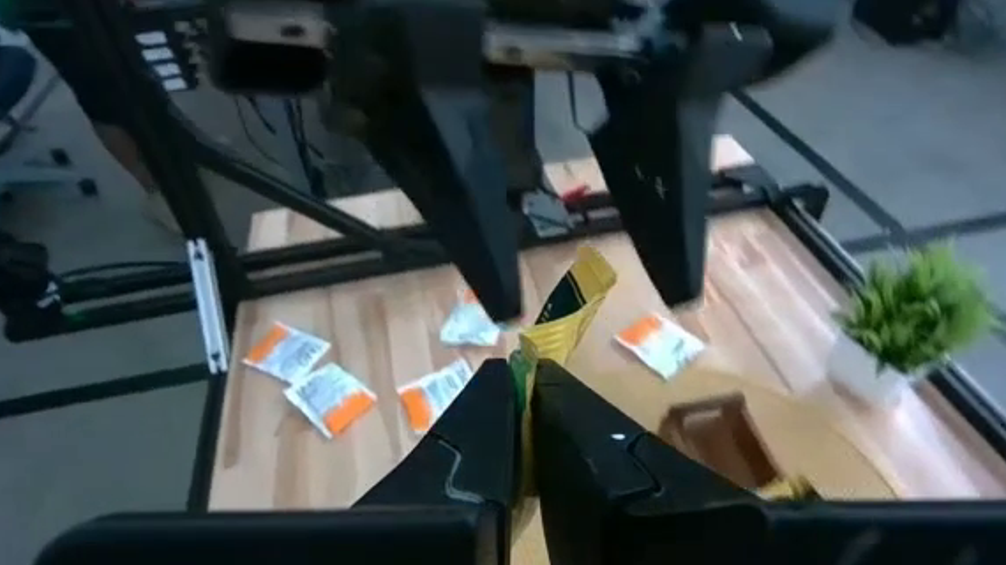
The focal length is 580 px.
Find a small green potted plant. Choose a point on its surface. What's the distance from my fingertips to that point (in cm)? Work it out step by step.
Where the fingertips would meet: pixel (531, 388), depth ≈ 10.9 cm
Small green potted plant: pixel (915, 316), depth ≈ 48.1 cm
Forward = object depth - fingertip depth = 48.1 - 10.9 = 37.2 cm
Right of the fingertips ≈ 36.1 cm
Down from the fingertips ≈ 0.4 cm
Total distance = √(forward² + right² + down²) = √(37.2² + 36.1² + 0.4²) = 51.8 cm
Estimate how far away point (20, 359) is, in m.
1.828
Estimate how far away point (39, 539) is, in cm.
139.0
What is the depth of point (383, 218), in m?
0.832
